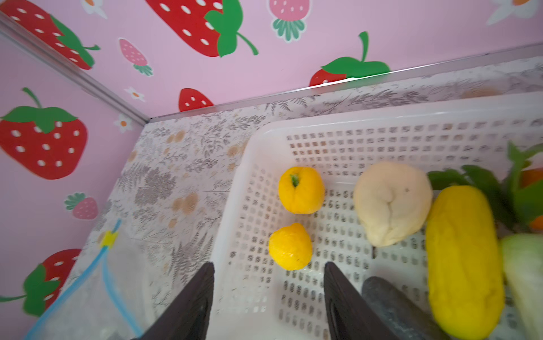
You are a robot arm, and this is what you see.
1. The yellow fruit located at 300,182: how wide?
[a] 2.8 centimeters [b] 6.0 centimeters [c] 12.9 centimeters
[b] 6.0 centimeters
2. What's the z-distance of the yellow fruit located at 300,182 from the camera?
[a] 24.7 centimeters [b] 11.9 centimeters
[a] 24.7 centimeters
